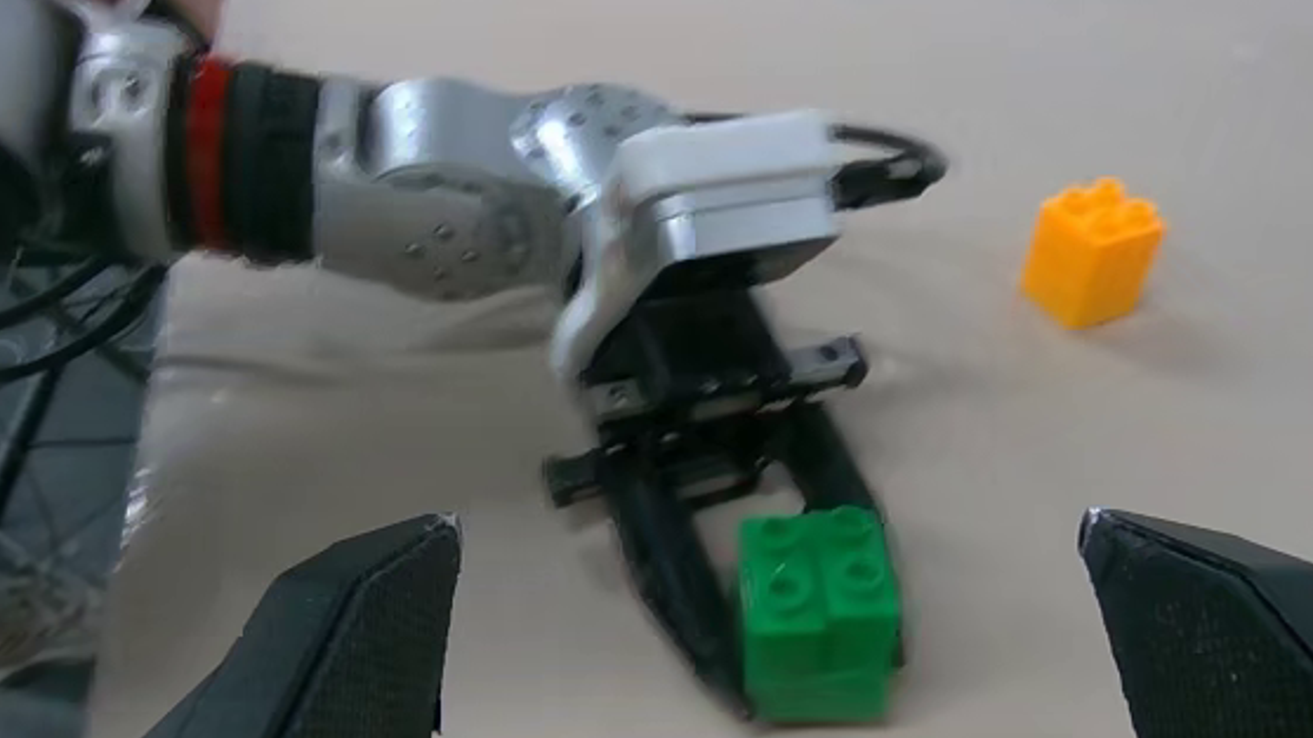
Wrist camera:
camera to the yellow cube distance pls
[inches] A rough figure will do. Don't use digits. Thirteen inches
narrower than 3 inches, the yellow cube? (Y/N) Y
